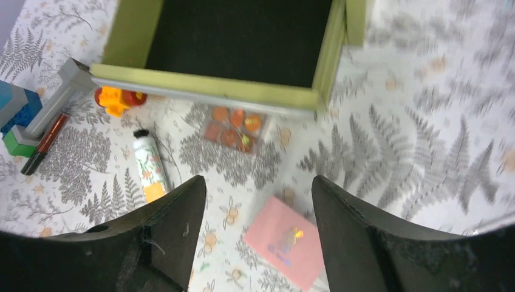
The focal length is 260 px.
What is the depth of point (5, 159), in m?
0.41
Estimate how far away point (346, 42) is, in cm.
25.7
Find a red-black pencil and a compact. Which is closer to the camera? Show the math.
Red-black pencil: at (44, 143), depth ≈ 36.7 cm
Compact: at (285, 240), depth ≈ 23.5 cm
Compare the depths: 23.5 < 36.7
Closer to the camera: compact
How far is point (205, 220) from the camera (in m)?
0.28
